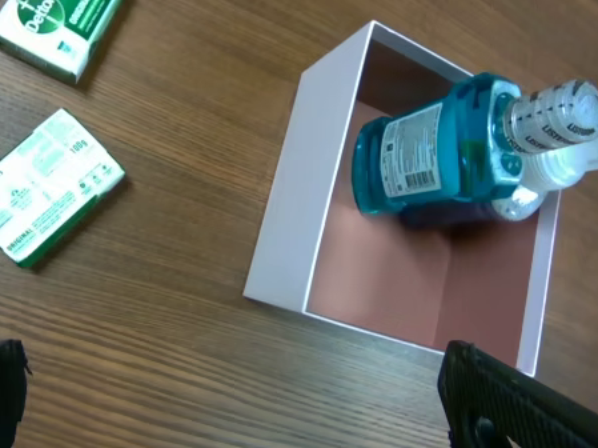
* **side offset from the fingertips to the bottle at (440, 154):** 13 centimeters to the right
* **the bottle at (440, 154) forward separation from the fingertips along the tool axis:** 19 centimeters
